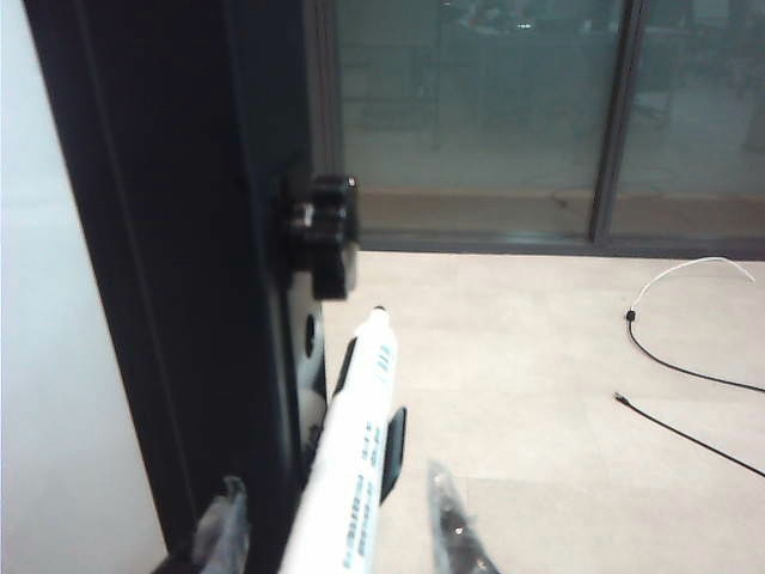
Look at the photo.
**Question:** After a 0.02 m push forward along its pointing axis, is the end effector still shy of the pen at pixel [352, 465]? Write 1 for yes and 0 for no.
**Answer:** 0

